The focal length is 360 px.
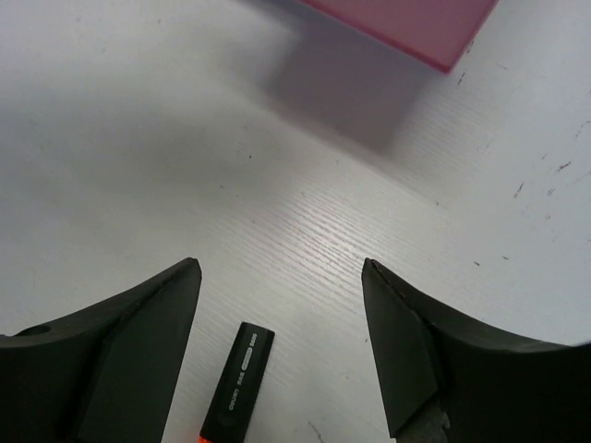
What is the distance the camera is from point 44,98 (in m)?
0.291

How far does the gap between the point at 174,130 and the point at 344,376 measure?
0.223 meters

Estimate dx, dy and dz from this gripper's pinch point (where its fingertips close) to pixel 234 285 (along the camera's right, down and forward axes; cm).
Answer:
(-3.7, 2.5, 10.6)

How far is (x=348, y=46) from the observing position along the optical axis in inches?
12.05

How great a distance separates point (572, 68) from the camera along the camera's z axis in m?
0.303

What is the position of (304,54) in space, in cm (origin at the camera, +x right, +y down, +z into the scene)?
(0.7, -14.5, 30.4)

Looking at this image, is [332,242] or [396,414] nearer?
[396,414]

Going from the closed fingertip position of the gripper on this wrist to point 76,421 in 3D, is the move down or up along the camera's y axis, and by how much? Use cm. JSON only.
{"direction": "down", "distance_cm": 2.1}

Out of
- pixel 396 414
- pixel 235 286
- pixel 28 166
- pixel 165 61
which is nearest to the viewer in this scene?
pixel 396 414

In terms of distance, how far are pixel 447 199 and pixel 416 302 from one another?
19.7 cm

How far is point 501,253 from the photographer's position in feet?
0.862

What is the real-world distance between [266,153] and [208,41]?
11.7 centimetres

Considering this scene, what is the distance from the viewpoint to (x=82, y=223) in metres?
0.265

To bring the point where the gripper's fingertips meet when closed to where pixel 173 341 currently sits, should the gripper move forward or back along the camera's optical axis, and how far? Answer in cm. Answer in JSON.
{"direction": "back", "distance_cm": 3.1}

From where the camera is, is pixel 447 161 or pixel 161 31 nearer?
pixel 447 161

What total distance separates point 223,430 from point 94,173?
0.678ft

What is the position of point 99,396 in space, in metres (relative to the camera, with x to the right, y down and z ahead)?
(-0.041, 0.035, 0.074)

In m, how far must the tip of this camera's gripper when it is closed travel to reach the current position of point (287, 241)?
0.114

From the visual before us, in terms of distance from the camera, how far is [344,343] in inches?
9.68

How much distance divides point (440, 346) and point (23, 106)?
0.353m

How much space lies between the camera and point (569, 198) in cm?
27.4

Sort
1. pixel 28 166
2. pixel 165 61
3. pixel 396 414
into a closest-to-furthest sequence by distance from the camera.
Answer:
pixel 396 414
pixel 28 166
pixel 165 61

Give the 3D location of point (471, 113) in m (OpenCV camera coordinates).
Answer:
(0.143, -0.093, 0.291)

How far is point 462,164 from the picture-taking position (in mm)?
280

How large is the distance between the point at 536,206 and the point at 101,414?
30.3 centimetres

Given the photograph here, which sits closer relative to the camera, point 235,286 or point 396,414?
point 396,414

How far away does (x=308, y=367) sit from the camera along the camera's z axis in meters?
0.242
